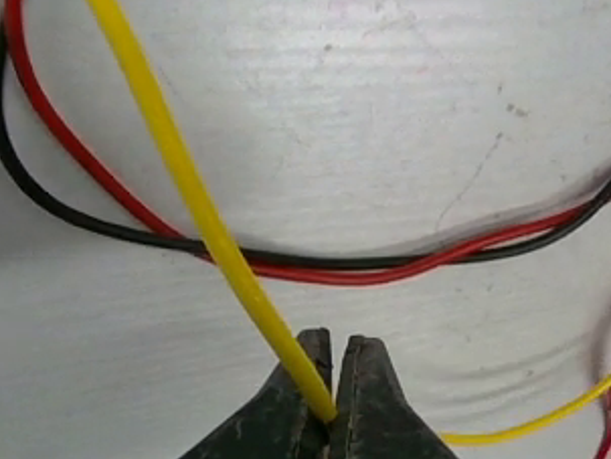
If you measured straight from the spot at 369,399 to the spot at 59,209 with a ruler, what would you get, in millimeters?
I get 98 millimeters.

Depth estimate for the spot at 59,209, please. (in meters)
Approximately 0.18 meters.

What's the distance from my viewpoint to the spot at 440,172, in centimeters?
Roughly 20 centimeters.

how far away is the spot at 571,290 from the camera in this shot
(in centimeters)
The spot at 571,290 sits about 23 centimeters away.

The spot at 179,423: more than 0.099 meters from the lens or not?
Yes

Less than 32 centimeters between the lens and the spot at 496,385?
Yes

